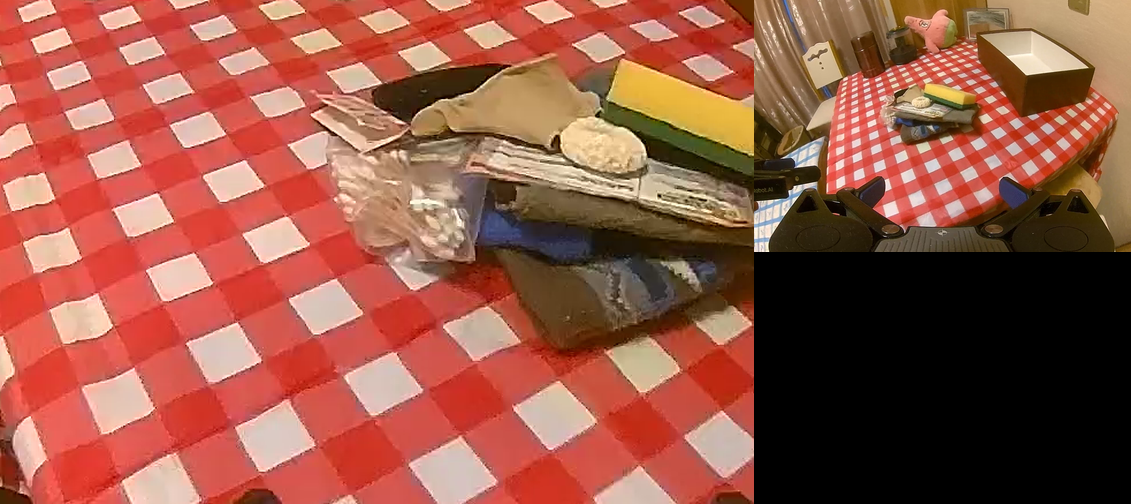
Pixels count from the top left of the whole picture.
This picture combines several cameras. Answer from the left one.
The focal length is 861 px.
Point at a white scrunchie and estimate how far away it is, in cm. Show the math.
Position in the image: (606, 141)
Edge pixels: (559, 132), (646, 164)
Size in the image = sqrt((646 - 559)^2 + (164 - 132)^2) = 93 px
Actual size ≈ 4.5 cm
Distance = focal length * actual size / size in the image = 861 * 4.5 / 93 = 41.7 cm
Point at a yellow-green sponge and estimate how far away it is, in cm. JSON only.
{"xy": [711, 128], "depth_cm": 41.9}
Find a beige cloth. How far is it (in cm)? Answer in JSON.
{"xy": [510, 106], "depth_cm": 43.6}
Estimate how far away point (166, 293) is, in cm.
39.9
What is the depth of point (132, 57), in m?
0.53
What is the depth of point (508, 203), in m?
0.40
